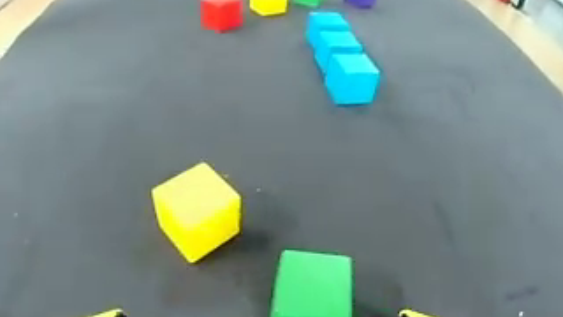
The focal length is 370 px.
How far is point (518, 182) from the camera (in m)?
0.24
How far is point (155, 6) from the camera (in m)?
0.39
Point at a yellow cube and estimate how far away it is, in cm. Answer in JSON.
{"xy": [196, 203], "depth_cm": 16.4}
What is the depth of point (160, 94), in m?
0.27
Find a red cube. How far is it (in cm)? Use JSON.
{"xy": [222, 14], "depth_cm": 33.5}
